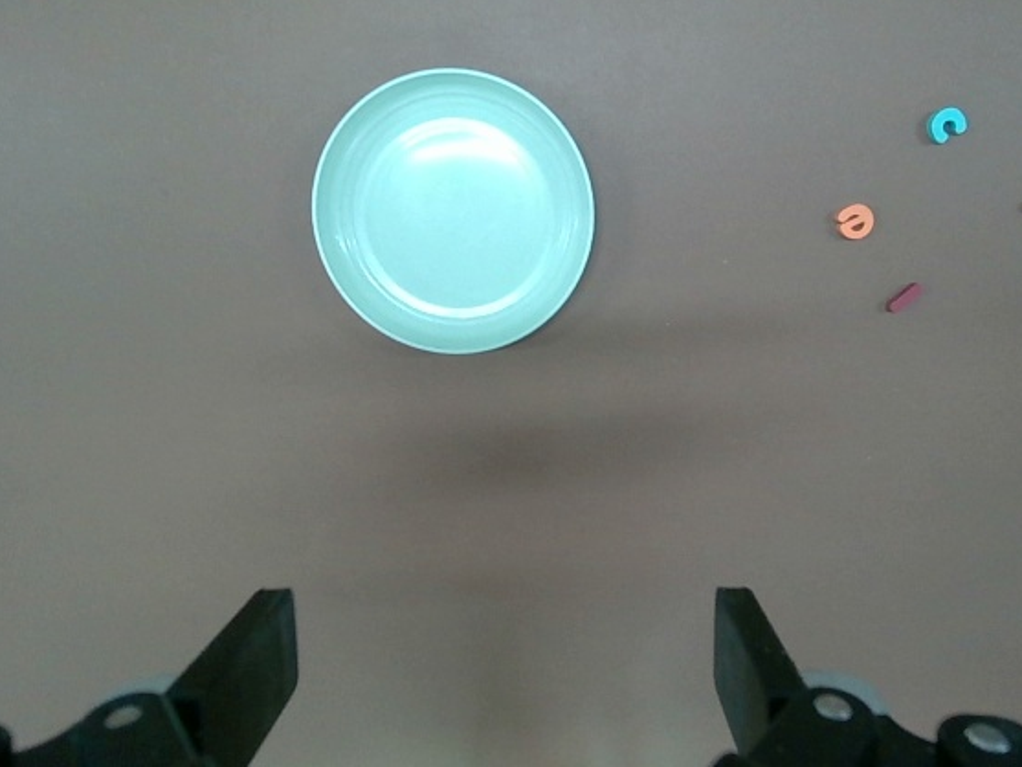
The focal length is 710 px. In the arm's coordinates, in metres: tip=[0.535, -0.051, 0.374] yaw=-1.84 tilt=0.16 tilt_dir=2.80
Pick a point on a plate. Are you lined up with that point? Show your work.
Plate: pixel (455, 208)
Where the gripper would land: (543, 300)
Offset right in the picture ≈ -0.063 m
Offset up in the picture ≈ 0.066 m
Picture right, in the arm's axes = (cos(yaw), sin(yaw)) = (cos(-1.84), sin(-1.84)) = (-0.266, -0.964)
Picture up, in the arm's axes = (-sin(yaw), cos(yaw)) = (0.964, -0.266)
Move = offset right * picture right + offset up * picture up = -0.063 * (-0.266, -0.964) + 0.066 * (0.964, -0.266) = (0.080, 0.043) m
Goal = tip + move = (0.535, -0.051) + (0.080, 0.043) = (0.615, -0.008) m
Distance to move = sqrt(0.080^2 + 0.043^2) = 0.091 m
Lined up (within 0.02 m)? 0.091 >= 0.02, so no
